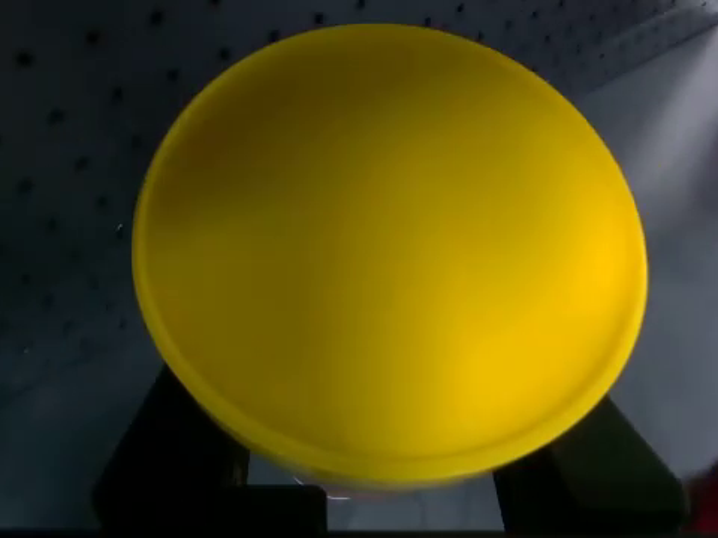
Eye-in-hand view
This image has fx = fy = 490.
please estimate depth for the surface at column 480, row 163 7.0 centimetres
Depth to the surface at column 693, row 269, please. 35.7 centimetres
Taking 4 centimetres as the threshold, is the surface at column 289, row 212 beyond it from the camera? True or false? True
How much more remote from the camera is the surface at column 72, row 301 than the surface at column 308, row 183? 19.8 centimetres
What's the depth to the surface at column 47, row 108? 18.6 centimetres
Where along the depth axis is the surface at column 600, row 93, counting from the camera? 48.0 centimetres
